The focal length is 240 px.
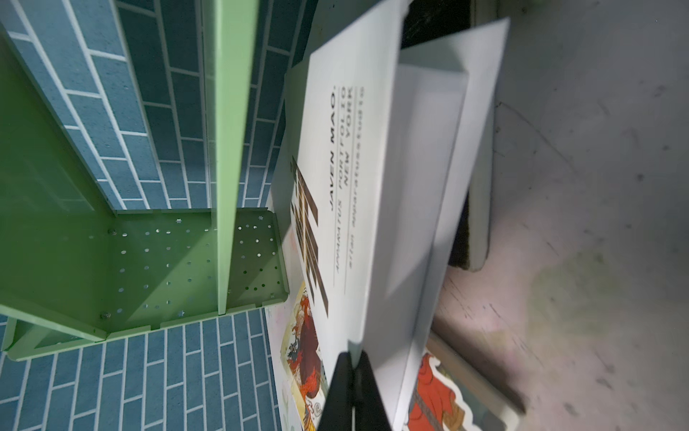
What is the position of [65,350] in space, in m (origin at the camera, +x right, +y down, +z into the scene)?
(-0.385, 0.158, 0.326)

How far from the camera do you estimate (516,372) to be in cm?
12.6

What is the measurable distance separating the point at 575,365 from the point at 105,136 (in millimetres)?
616

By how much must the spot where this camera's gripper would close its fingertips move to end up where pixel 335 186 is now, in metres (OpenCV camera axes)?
(-0.005, -0.065, 0.007)

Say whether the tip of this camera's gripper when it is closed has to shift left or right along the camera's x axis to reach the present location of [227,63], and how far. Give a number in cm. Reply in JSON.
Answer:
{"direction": "left", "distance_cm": 4.2}

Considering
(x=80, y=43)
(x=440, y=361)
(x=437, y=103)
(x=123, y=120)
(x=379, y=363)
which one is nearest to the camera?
(x=437, y=103)

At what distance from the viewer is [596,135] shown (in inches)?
3.71

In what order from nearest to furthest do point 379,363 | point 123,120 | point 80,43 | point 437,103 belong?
point 437,103 < point 379,363 < point 80,43 < point 123,120

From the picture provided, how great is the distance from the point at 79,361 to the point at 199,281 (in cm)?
45.1

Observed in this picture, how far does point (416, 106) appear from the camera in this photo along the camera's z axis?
66mm

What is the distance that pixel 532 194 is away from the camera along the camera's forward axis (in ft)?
0.374

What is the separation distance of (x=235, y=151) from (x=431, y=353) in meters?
0.146

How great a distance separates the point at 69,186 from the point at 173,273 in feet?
0.578

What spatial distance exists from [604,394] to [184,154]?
1.993 ft

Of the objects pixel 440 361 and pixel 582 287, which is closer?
pixel 582 287

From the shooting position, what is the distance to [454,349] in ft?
0.515

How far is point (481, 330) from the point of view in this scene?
140 millimetres

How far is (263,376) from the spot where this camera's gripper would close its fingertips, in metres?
0.756

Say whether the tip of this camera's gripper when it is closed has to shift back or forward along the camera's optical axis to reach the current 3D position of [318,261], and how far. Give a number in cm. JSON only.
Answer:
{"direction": "forward", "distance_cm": 4.6}

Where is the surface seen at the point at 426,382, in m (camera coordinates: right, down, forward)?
(0.043, 0.083, 0.137)

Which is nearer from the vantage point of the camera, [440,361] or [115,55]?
[440,361]

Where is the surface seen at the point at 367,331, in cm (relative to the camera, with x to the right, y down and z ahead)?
(0.6, 3.5, 8.5)

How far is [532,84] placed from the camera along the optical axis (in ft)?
0.362

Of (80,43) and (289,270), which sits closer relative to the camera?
(80,43)

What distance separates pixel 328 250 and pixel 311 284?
0.196 ft

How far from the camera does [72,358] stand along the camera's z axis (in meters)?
0.571

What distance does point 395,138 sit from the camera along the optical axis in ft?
0.217
